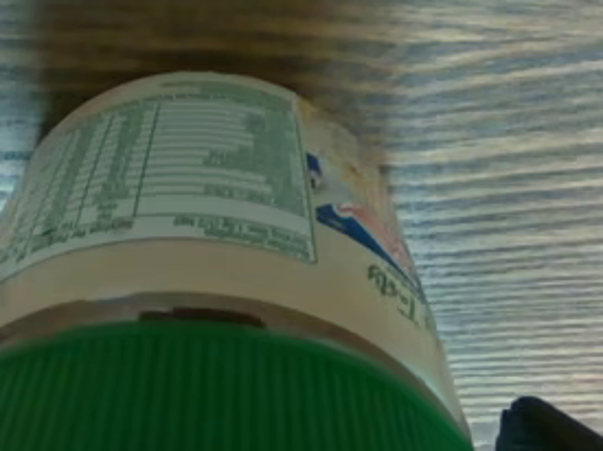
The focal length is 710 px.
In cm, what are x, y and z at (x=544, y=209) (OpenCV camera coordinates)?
(4.4, -0.3, 13.6)

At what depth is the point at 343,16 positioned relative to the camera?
11.2 cm

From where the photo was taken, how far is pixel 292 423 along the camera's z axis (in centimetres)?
6.3

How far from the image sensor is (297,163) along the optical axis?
9.6 cm

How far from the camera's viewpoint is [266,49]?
0.114 metres

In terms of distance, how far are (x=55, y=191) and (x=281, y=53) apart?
45 mm

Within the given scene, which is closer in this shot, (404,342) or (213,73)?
(404,342)

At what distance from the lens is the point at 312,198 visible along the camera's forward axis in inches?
3.57

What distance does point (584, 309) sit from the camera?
151mm

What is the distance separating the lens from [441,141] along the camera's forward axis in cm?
12.7

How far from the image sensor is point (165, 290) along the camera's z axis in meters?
0.070

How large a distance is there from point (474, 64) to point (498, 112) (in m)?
0.010

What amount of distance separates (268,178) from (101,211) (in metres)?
0.021

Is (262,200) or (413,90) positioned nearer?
(262,200)

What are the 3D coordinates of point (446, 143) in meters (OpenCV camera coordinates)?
(0.025, -0.015, 0.127)

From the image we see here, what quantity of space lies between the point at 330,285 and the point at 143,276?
0.020 metres

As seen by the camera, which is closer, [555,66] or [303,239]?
[303,239]

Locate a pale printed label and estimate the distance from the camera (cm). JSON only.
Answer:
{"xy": [180, 195], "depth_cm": 8.3}
